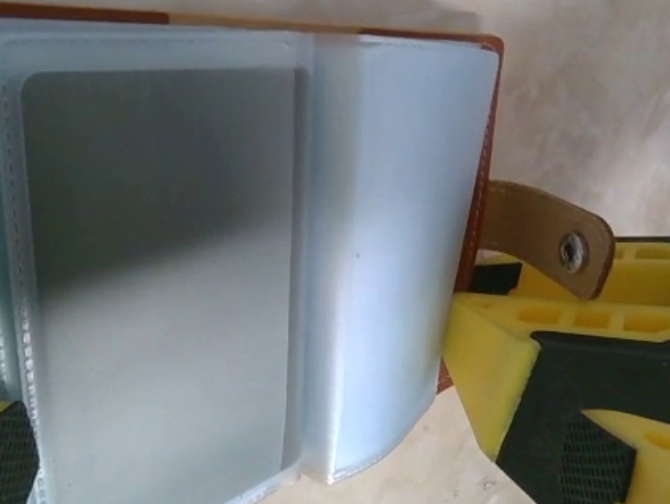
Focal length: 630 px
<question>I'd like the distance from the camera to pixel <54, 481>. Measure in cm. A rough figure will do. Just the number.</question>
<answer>10</answer>
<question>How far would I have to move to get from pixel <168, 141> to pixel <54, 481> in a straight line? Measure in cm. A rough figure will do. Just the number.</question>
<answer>6</answer>
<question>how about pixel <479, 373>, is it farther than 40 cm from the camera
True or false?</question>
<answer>False</answer>
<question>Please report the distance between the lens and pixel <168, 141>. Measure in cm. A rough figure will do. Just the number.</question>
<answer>10</answer>
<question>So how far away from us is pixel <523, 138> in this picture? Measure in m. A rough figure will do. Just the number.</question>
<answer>0.21</answer>
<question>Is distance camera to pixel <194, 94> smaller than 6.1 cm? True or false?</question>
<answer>False</answer>
